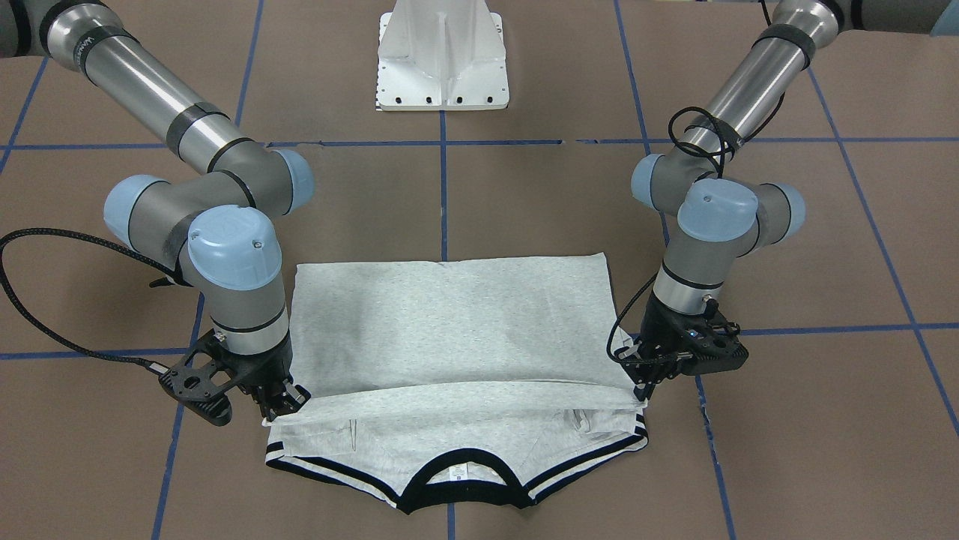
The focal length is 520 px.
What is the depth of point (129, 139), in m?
0.97
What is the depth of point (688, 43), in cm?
113.9
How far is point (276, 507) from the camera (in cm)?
72.5
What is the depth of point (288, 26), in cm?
111.5
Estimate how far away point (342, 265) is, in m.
0.87
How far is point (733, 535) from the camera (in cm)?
73.2
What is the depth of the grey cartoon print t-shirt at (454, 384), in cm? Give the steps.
Opposite edges: (449, 259), (459, 509)
Real size ≈ 38.6 cm
Size in the image = √((459 - 449)² + (509 - 259)²) = 250 px
Depth = focal length × real size / size in the image = 520 × 38.6 / 250 = 80.3 cm
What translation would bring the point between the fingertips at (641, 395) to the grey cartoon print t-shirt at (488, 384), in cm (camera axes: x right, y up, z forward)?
-22.6, 1.7, -0.3
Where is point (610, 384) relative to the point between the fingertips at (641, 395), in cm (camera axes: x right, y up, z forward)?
-4.3, 1.3, 1.6
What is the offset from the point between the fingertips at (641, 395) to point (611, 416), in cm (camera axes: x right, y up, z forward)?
-4.3, -3.3, 0.7
